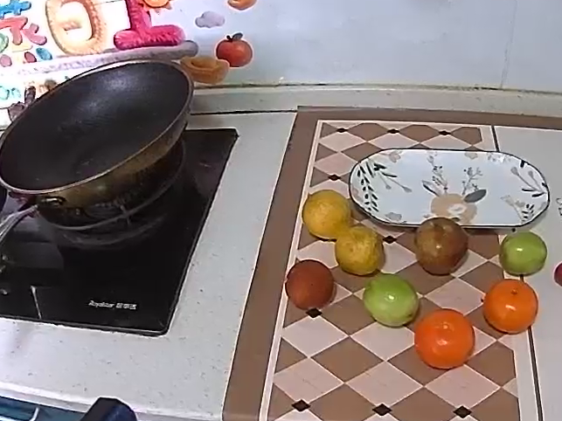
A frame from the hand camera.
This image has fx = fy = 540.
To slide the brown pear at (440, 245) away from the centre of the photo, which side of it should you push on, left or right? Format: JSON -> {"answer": "left"}
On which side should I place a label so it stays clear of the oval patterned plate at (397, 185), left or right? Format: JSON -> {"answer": "left"}
